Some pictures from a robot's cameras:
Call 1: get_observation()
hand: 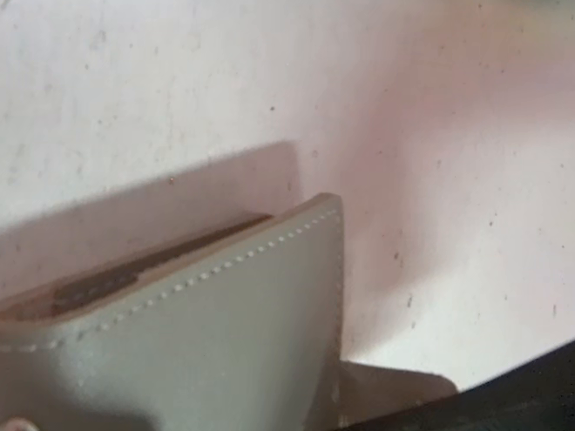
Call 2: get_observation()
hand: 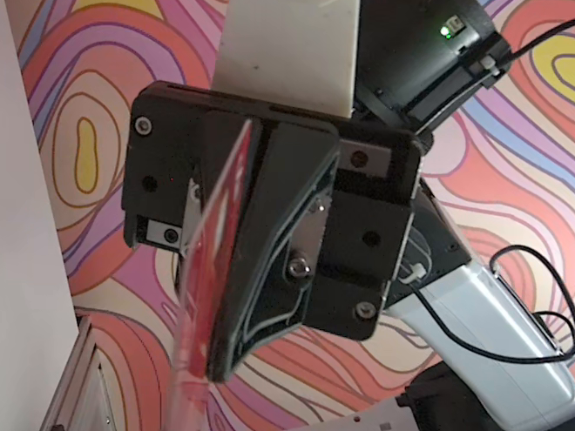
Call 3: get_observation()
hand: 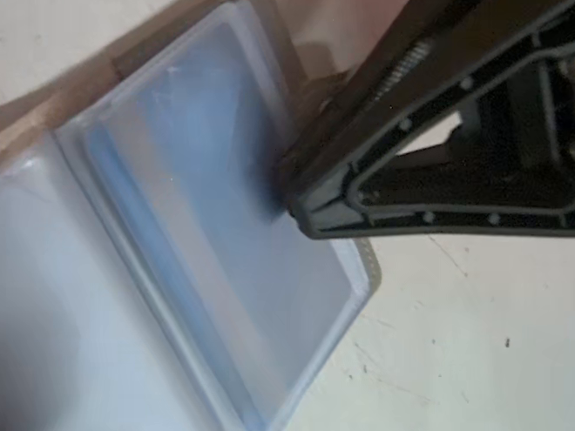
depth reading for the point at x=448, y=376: 24 centimeters
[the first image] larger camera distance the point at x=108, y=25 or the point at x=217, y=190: the point at x=217, y=190
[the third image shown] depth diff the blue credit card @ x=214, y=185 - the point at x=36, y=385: 3 centimeters
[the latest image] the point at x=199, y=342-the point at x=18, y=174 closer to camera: the point at x=18, y=174
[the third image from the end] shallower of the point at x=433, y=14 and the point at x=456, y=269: the point at x=433, y=14
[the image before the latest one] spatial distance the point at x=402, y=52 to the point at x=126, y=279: 60 centimeters
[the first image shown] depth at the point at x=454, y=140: 22 centimeters
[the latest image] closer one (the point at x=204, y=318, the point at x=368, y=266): the point at x=204, y=318
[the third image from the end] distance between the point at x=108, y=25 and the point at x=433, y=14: 13 centimeters
